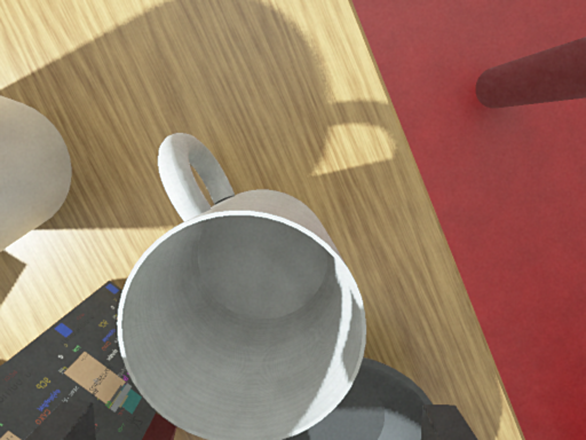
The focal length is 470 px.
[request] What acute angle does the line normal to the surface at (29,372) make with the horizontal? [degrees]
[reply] 0°
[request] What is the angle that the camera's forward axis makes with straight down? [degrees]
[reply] 11°
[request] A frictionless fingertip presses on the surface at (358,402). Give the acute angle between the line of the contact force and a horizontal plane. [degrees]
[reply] 90°
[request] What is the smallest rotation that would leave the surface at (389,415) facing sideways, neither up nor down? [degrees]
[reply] 57°
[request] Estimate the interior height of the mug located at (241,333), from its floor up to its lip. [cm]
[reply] 9.1 cm
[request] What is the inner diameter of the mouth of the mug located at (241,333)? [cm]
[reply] 7.5 cm
